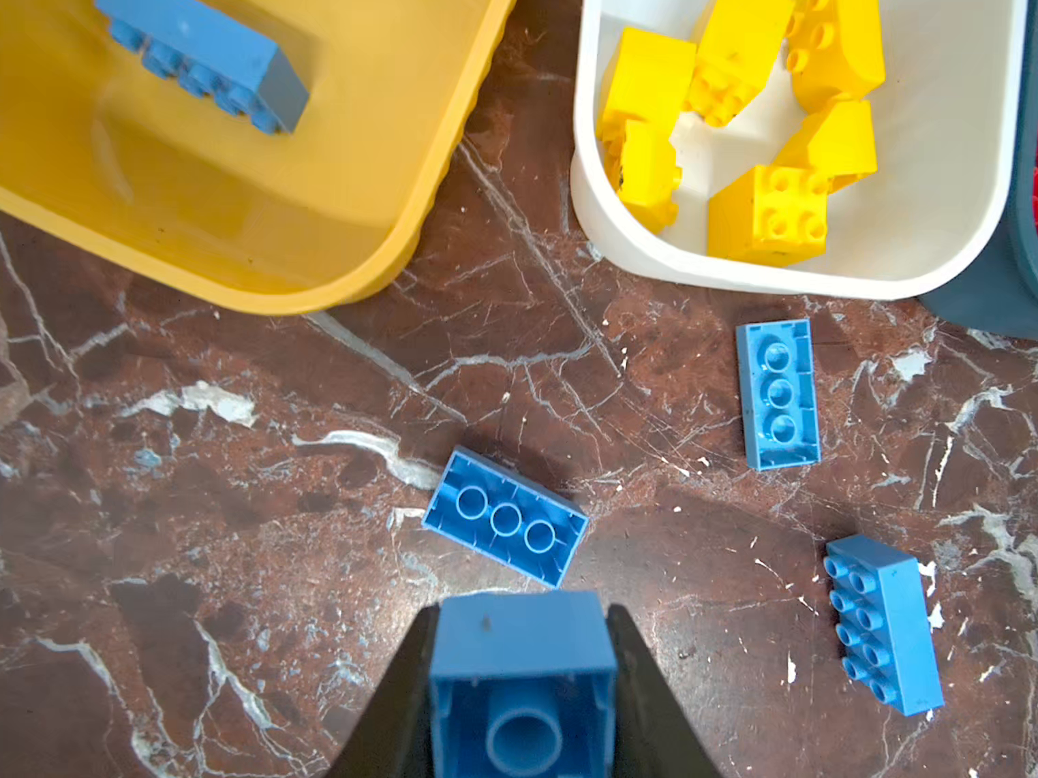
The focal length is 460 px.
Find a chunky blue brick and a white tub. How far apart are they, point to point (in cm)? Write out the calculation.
Chunky blue brick: at (523, 660), depth ≈ 7.3 cm
White tub: at (914, 220), depth ≈ 18.8 cm
Gap in the image plane ≈ 19.1 cm
Depth gap = 18.8 - 7.3 = 11.5 cm
Straight-line distance = sqrt(gap in the image plane^2 + depth gap^2) = sqrt(19.1^2 + 11.5^2) = 22.3 cm
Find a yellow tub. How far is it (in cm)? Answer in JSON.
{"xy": [264, 223], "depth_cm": 20.0}
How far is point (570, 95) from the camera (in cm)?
21.8
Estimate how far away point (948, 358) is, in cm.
23.9
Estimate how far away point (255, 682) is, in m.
0.20
